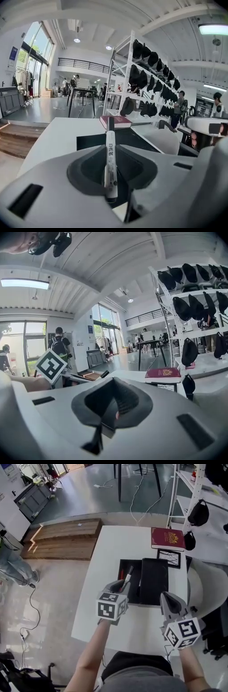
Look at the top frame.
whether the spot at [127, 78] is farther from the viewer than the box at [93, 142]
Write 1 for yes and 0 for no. 1
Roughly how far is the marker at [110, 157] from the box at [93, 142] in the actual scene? 183 mm
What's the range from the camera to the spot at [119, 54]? 1074 mm
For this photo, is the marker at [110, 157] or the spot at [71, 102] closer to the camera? The marker at [110, 157]
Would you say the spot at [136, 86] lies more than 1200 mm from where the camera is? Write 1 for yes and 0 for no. 0
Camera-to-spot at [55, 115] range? 1354 mm
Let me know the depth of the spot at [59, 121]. 388 mm
